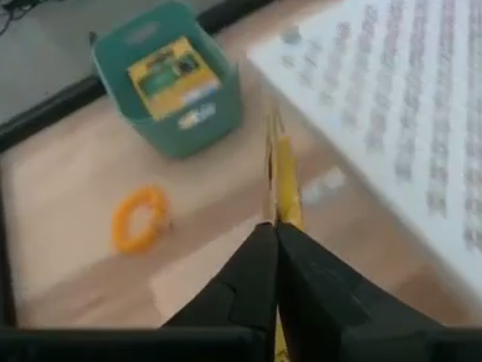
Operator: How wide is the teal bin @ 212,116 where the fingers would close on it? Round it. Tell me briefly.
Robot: Looks like 0.11 metres.
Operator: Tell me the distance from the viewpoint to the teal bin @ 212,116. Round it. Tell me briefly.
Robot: Roughly 0.35 metres.
